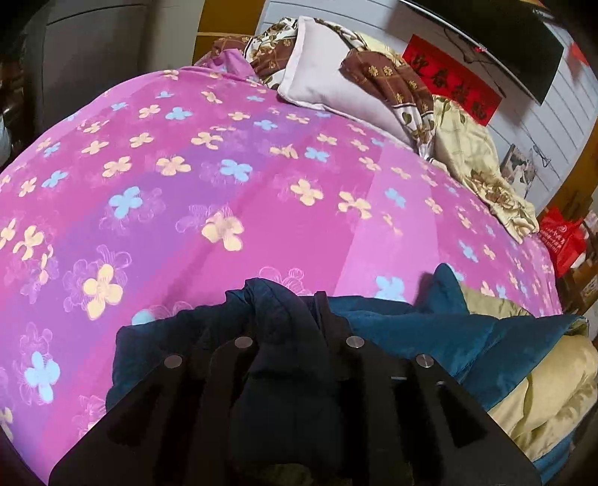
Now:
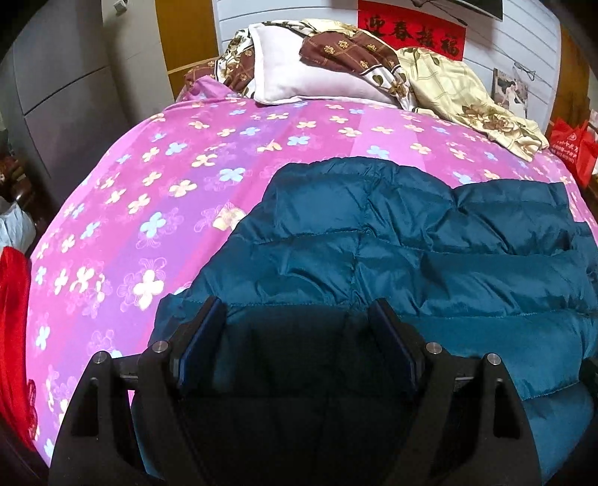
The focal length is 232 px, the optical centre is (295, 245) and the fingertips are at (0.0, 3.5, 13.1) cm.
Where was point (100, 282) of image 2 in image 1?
[47, 257]
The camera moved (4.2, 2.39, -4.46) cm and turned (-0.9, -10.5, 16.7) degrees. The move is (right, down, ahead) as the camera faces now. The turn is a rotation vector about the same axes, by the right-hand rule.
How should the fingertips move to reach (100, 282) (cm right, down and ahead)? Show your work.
Match in image 1: (47, 257)
Lens distortion: too large to triangulate
Estimated depth ≈ 19.0 cm
Right of the camera ≈ -22.1 cm
Down from the camera ≈ 4.2 cm
From the fingertips = (right, down, depth) − fingertips = (-22.1, 4.2, 19.0) − (0.0, 3.5, 13.1) = (-22.1, 0.7, 5.9) cm
Between the fingers? no
